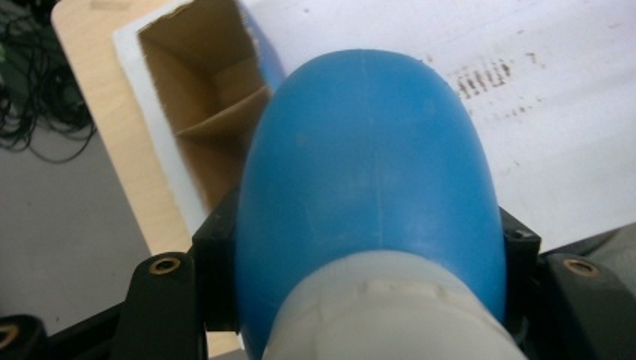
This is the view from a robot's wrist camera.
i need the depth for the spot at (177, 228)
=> 49.9 centimeters, roughly.
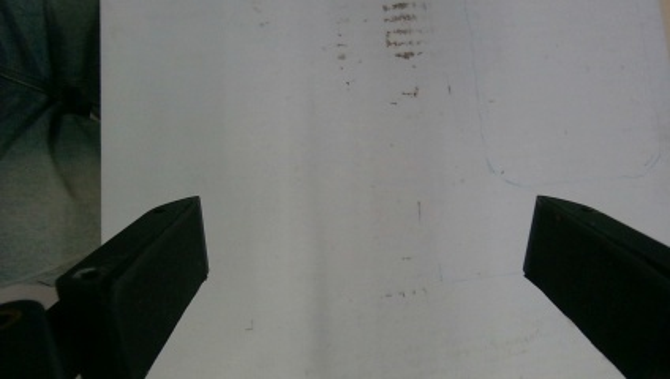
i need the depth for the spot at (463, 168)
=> 28.7 centimeters, roughly.
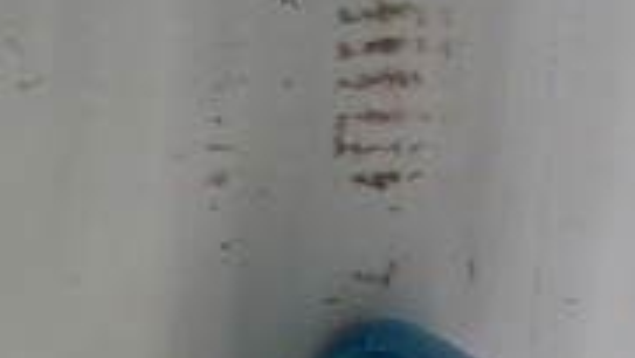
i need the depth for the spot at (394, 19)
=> 26.5 centimeters, roughly.
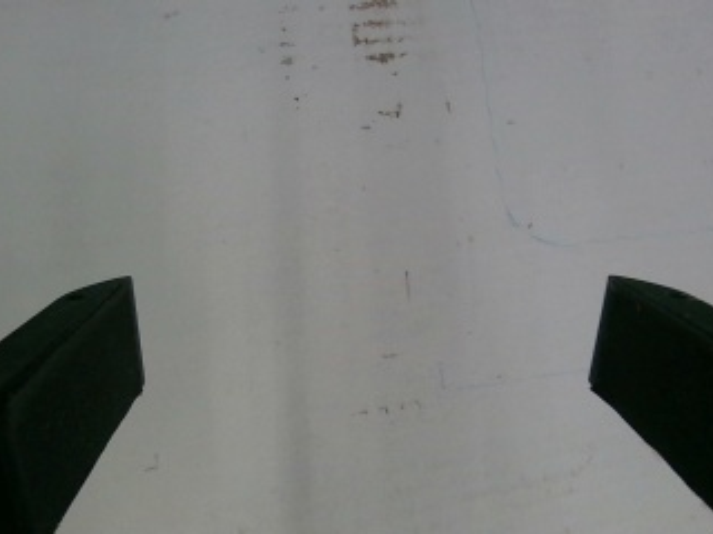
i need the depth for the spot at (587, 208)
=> 29.6 centimeters, roughly.
